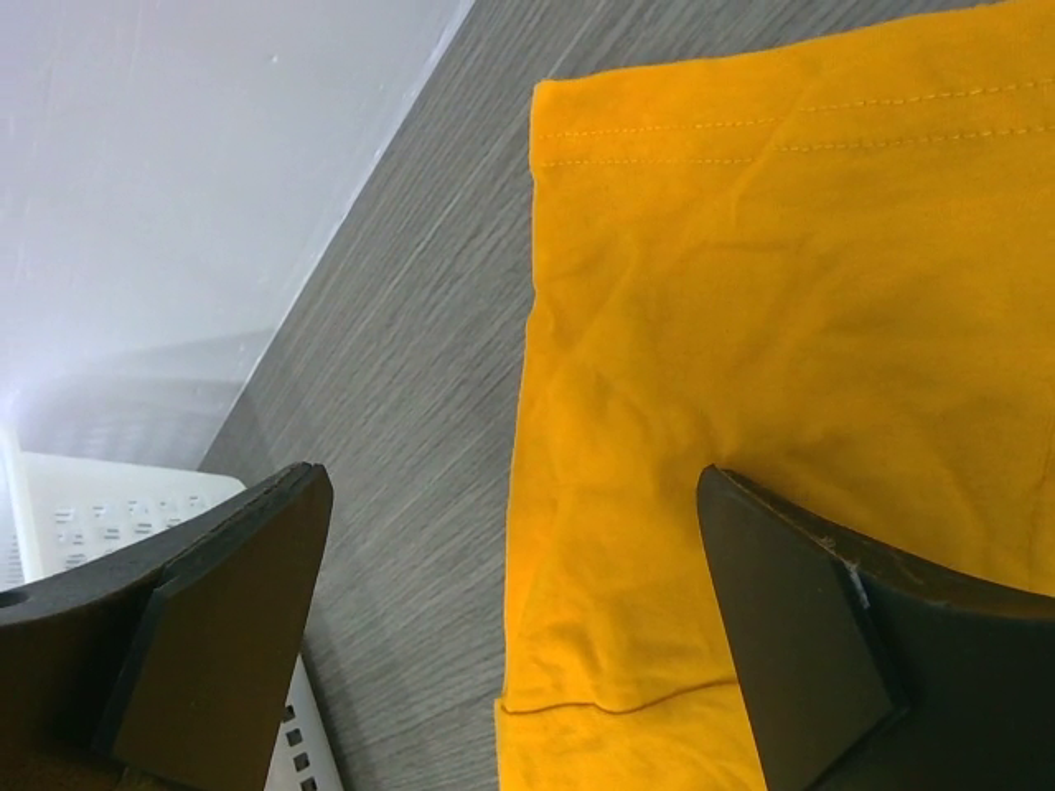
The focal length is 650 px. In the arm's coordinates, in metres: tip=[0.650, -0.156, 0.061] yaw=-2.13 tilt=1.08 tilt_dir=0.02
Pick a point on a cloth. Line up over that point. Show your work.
Cloth: at (797, 239)
Going straight down, the gripper lands at: (588, 466)
Offset right in the picture ~ 0.050 m
Offset up in the picture ~ 0.052 m
Picture right, in the arm's axes = (cos(yaw), sin(yaw)) = (cos(-2.13), sin(-2.13)) = (-0.531, -0.848)
Picture up, in the arm's axes = (-sin(yaw), cos(yaw)) = (0.848, -0.531)
Move = offset right * picture right + offset up * picture up = 0.050 * (-0.531, -0.848) + 0.052 * (0.848, -0.531) = (0.018, -0.070) m
New position = tip + move = (0.650, -0.156) + (0.018, -0.070) = (0.668, -0.226) m
Distance to move = sqrt(0.018**2 + (-0.070)**2) = 0.072 m
Lined up before moving (within 0.02 m)? 0.072 >= 0.02, so no
